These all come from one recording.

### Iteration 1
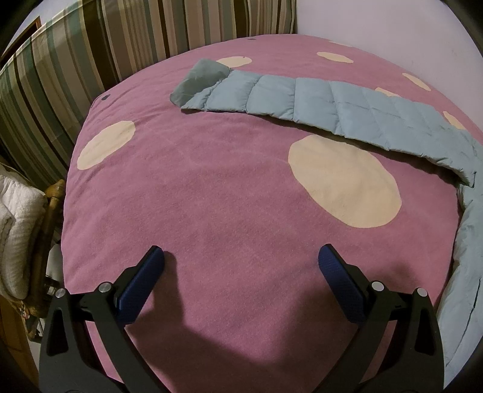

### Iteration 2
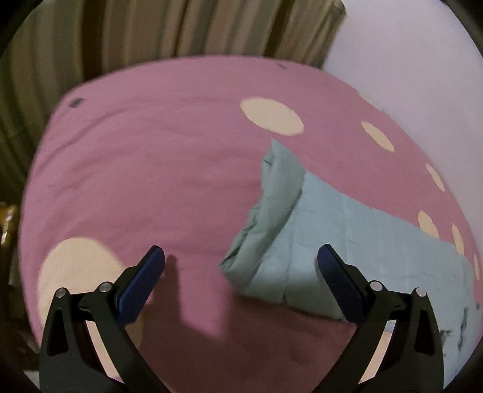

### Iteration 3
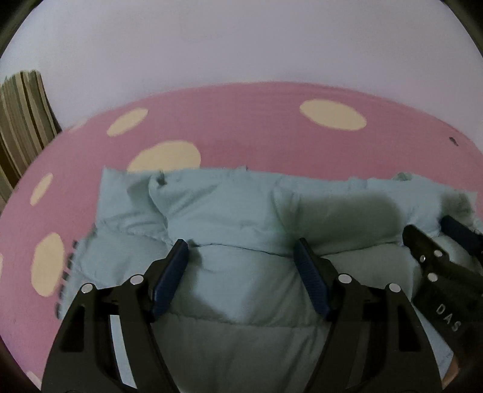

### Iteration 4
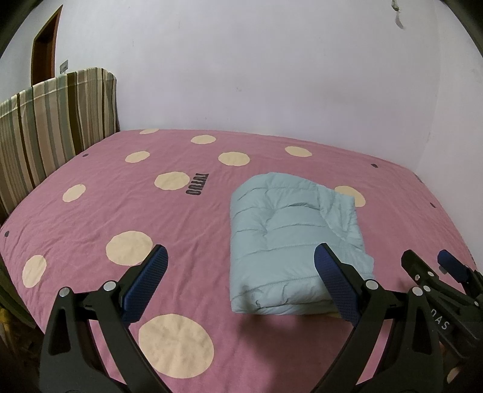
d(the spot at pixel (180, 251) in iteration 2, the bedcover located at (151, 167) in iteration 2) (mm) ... 92
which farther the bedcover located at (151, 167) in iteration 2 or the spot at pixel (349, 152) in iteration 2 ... spot at pixel (349, 152) in iteration 2
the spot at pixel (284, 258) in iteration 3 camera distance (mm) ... 109
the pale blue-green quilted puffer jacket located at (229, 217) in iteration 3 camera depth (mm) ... 122
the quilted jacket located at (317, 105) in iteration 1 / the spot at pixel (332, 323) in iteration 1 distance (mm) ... 205
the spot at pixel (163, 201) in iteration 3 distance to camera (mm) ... 132
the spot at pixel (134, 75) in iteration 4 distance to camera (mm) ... 790
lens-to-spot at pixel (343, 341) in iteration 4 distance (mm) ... 194
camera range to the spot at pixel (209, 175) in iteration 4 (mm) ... 555
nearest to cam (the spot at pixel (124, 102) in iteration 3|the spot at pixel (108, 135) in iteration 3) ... spot at pixel (108, 135) in iteration 3
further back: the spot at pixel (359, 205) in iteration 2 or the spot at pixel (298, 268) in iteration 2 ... spot at pixel (359, 205) in iteration 2
